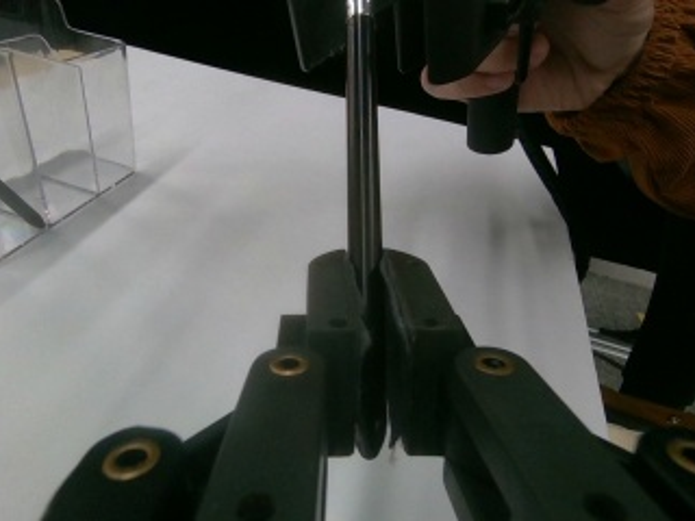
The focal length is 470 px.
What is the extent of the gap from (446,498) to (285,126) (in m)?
0.339

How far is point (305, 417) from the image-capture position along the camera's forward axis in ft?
0.200

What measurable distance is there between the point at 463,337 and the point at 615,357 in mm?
1415

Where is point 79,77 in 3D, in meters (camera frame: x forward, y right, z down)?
(0.240, -0.142, -0.097)

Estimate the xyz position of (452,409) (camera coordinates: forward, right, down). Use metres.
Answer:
(0.074, 0.016, 0.023)

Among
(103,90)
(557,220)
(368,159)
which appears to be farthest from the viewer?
(557,220)

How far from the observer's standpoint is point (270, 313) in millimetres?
234

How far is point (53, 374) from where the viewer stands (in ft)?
0.601

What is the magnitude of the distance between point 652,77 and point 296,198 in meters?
0.215

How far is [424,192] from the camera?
36.9cm

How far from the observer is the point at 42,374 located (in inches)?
7.17

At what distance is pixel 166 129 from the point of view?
380mm

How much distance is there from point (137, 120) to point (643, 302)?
1562mm

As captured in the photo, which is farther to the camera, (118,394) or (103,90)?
(103,90)

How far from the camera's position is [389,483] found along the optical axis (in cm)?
17.5

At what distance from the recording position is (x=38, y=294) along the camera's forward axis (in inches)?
8.47

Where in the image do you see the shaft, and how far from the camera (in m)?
(361, 140), 0.131 m

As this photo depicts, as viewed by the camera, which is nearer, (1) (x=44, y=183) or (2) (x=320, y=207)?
(1) (x=44, y=183)
